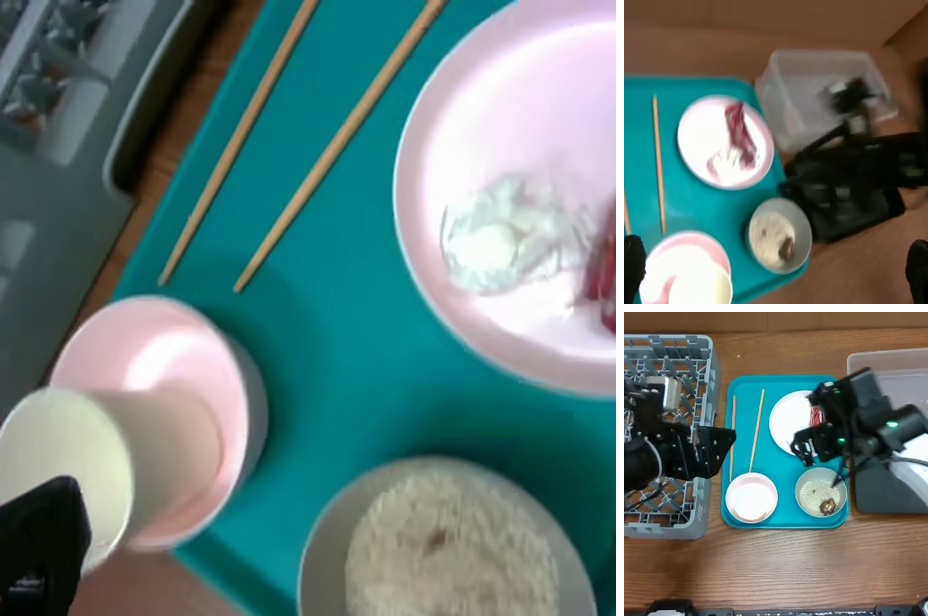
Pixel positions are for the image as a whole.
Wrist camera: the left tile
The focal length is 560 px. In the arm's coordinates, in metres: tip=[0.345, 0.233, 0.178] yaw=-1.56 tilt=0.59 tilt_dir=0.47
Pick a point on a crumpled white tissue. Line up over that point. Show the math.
Crumpled white tissue: at (502, 240)
Where the gripper would land: (458, 410)
Error right in the image: about 0.023 m
Error up in the image: about 0.075 m
Image right, in the arm's axes = (cos(yaw), sin(yaw)) = (cos(-1.56), sin(-1.56)) = (0.011, -1.000)
Image up, in the arm's axes = (-sin(yaw), cos(yaw)) = (1.000, 0.011)
Move = error right * image right + error up * image up = 0.023 * (0.011, -1.000) + 0.075 * (1.000, 0.011) = (0.075, -0.022) m
Goal = tip + move = (0.345, 0.233) + (0.075, -0.022) = (0.420, 0.211) m
Distance to move = sqrt(0.075^2 + (-0.022)^2) = 0.078 m
Lined up to begin with (within 0.02 m)? 0.078 >= 0.02, so no
